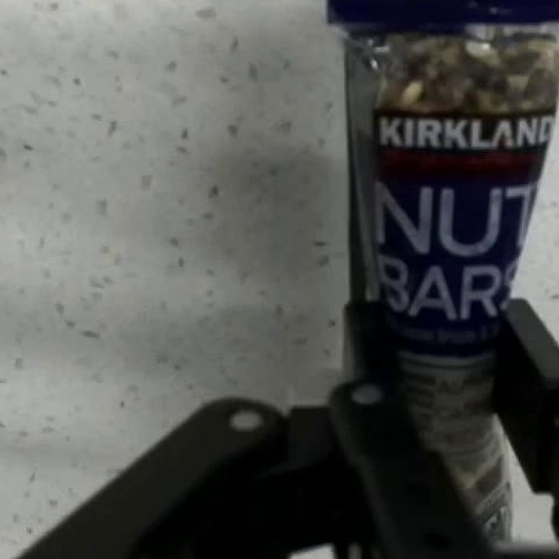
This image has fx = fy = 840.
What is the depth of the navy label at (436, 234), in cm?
14.1
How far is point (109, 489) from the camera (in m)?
0.104
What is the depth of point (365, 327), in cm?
14.9
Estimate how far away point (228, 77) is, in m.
0.186
